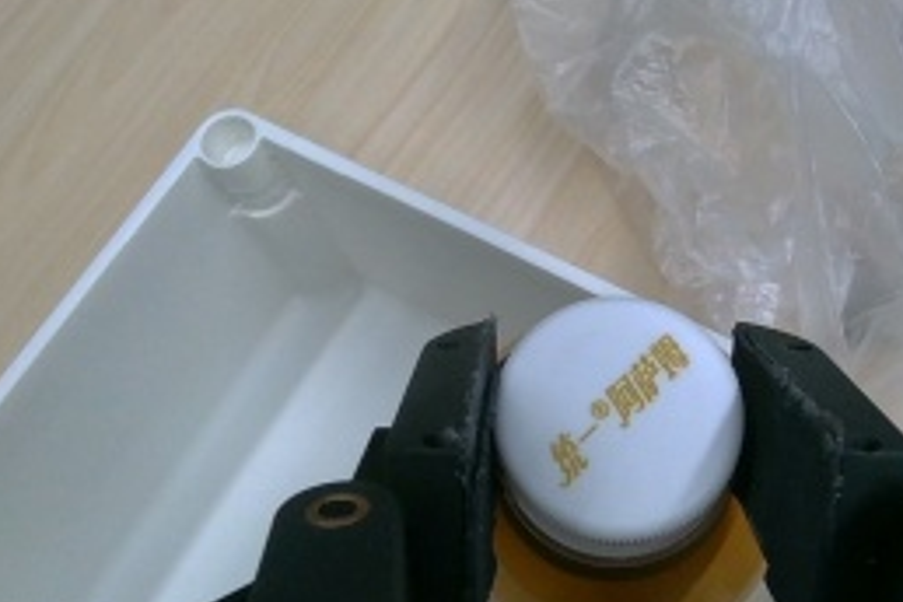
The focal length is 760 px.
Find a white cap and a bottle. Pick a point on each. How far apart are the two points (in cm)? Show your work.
White cap: pixel (617, 390), depth ≈ 9.0 cm
Bottle: pixel (624, 540), depth ≈ 8.6 cm
Gap across the image ≈ 1.7 cm
Depth gap = 9.0 − 8.6 = 0.4 cm
Total distance = √(gap across the image² + depth gap²) = √(1.7² + 0.4²) = 1.7 cm
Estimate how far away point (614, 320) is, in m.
0.094
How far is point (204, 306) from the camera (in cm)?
23.9
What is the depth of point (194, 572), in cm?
25.0
